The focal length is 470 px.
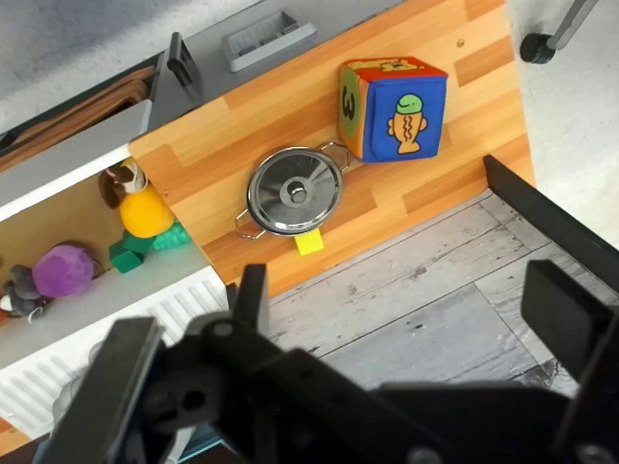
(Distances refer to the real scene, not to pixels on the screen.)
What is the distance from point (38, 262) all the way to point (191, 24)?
586mm

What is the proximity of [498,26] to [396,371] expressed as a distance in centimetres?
34.8

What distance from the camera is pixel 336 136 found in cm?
50.2

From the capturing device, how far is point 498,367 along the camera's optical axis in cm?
38.9

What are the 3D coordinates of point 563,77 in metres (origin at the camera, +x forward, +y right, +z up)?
(1.115, 0.608, 0.371)

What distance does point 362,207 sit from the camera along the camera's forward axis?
53.8 centimetres

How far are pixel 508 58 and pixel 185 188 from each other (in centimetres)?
35.9

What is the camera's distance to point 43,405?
60.2 cm

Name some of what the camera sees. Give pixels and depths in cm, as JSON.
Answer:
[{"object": "pan lid", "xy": [294, 191], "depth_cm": 50.2}]

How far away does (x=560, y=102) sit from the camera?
1.148 m

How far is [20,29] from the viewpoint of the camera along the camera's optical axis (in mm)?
899

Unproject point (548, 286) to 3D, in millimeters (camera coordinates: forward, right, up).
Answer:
(134, 69, -16)

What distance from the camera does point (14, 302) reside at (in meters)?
0.594

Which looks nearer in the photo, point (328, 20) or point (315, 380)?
point (315, 380)

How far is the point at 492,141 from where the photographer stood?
0.518 m

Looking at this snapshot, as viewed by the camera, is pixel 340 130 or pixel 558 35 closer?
pixel 340 130

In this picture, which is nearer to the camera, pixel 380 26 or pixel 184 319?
pixel 380 26

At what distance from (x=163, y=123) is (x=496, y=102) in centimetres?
34.5
